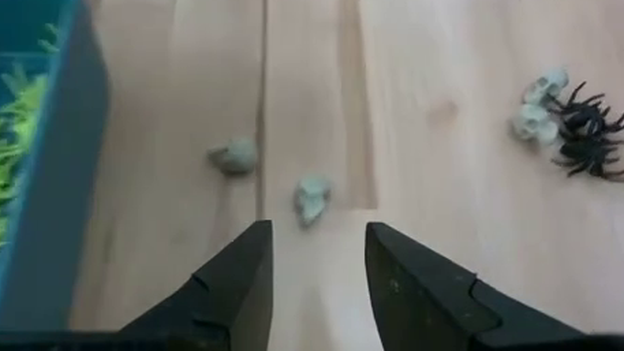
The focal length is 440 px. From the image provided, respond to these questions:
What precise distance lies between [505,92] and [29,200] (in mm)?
183

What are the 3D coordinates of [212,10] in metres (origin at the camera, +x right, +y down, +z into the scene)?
(-0.047, -0.077, 0.201)

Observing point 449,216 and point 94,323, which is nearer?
point 94,323

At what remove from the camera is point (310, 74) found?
19.1 centimetres

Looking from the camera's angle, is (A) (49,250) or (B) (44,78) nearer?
(A) (49,250)

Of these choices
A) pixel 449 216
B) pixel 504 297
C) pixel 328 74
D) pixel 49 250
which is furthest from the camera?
pixel 328 74

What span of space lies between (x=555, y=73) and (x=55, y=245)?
0.649 ft

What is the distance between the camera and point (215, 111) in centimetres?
18.0

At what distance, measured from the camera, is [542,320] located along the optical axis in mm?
65

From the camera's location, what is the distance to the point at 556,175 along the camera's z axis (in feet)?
0.592

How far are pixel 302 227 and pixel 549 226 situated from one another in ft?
0.304

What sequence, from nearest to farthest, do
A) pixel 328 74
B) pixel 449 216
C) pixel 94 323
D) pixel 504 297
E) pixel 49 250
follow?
pixel 504 297, pixel 49 250, pixel 94 323, pixel 449 216, pixel 328 74

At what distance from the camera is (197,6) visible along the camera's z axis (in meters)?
0.202

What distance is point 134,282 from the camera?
0.491 feet

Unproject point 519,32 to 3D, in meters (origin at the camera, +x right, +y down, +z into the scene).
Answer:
(0.096, -0.067, 0.210)

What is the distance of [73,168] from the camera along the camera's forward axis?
136 millimetres

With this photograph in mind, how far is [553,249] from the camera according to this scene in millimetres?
168

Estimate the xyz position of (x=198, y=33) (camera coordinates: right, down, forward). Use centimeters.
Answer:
(-5.1, -6.4, 19.5)

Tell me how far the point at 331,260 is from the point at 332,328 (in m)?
0.023

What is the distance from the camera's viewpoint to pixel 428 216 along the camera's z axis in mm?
169

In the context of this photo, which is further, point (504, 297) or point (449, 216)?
point (449, 216)

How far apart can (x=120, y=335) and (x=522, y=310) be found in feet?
0.186

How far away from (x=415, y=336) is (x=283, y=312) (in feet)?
0.260
